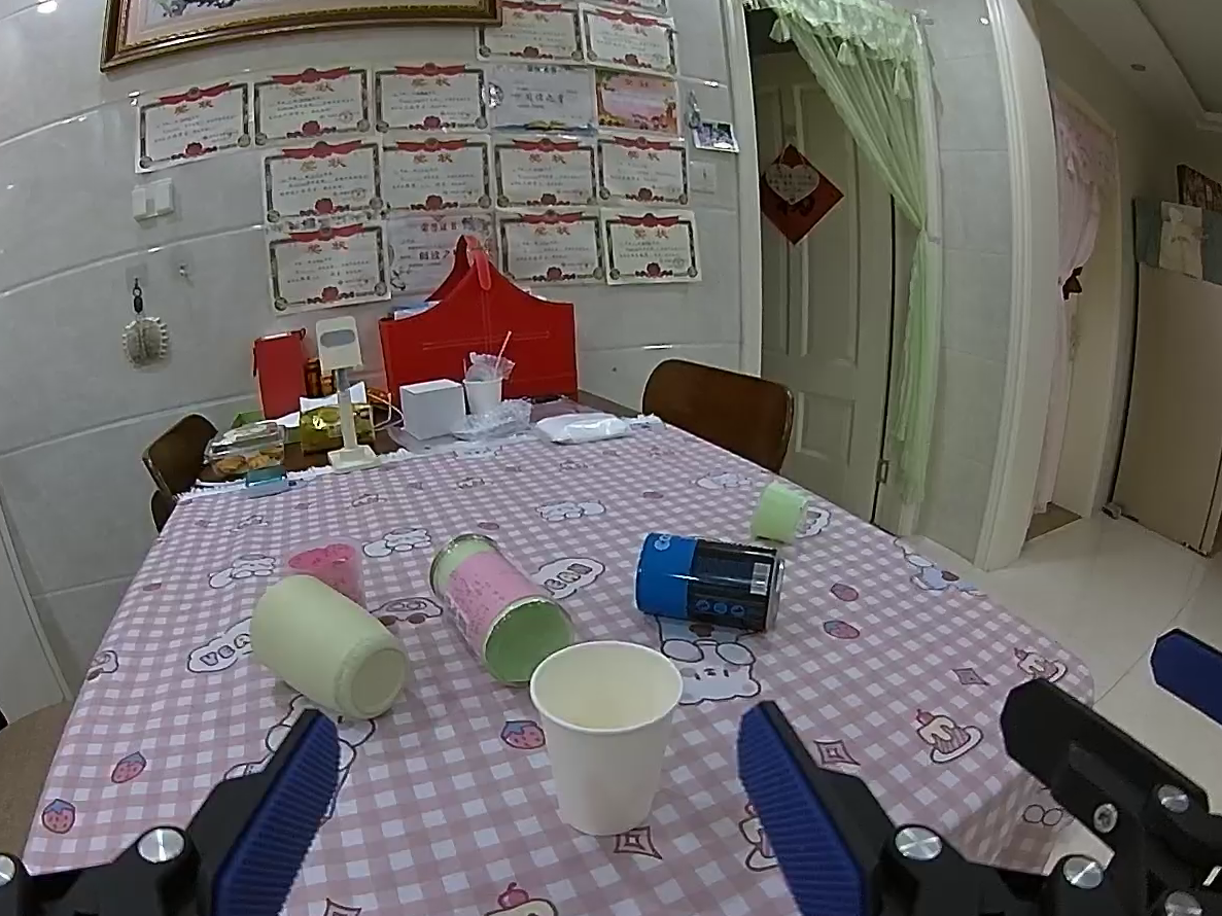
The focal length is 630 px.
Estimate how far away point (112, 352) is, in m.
1.175
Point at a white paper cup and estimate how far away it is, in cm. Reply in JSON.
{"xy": [607, 698], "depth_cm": 33.0}
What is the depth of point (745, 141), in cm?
146.7
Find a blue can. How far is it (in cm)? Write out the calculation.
Location: (687, 577)
Opposite edges: (636, 572), (779, 592)
Size in the image = √((779 - 636)² + (592 - 572)²) = 144 px
Actual size ≈ 11.1 cm
Distance = focal length · actual size / size in the image = 630 · 11.1 / 144 = 48.6 cm
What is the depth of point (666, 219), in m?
1.497
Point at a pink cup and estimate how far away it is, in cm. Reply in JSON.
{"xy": [333, 563], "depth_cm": 48.4}
